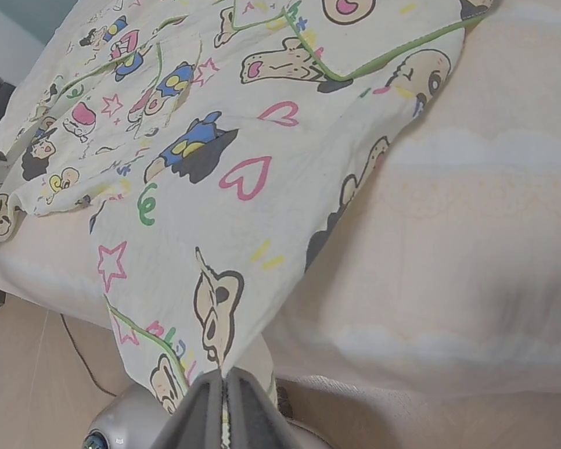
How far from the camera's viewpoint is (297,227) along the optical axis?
4.03 inches

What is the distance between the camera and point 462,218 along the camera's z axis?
105mm

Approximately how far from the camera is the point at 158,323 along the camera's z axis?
0.395ft

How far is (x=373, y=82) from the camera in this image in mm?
129

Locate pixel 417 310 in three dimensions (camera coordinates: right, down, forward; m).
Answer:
(0.049, 0.030, 0.103)

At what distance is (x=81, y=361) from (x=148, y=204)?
36.55 inches

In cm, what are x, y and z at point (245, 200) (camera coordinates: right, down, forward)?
(-1.3, -0.9, 11.6)

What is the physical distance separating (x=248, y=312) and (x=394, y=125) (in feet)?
0.30

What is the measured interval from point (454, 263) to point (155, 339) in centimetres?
12.2

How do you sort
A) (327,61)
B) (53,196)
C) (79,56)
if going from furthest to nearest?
(79,56)
(53,196)
(327,61)

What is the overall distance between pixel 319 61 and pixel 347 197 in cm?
8.4

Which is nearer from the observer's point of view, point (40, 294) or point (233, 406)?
point (233, 406)

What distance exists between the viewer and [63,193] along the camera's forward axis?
210mm

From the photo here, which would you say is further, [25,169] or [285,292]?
[25,169]

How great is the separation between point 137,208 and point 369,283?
11.5cm

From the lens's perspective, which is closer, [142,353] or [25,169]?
[142,353]

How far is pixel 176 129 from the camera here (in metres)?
0.17

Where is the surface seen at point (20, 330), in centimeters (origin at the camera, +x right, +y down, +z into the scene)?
(-107.8, 47.1, 93.6)

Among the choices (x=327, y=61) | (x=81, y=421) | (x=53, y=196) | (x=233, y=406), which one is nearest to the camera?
(x=233, y=406)

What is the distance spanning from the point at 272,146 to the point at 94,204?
15.1 cm

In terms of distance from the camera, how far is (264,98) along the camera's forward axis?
14.8cm

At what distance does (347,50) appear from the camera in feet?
0.46

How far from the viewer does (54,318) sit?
87.7cm
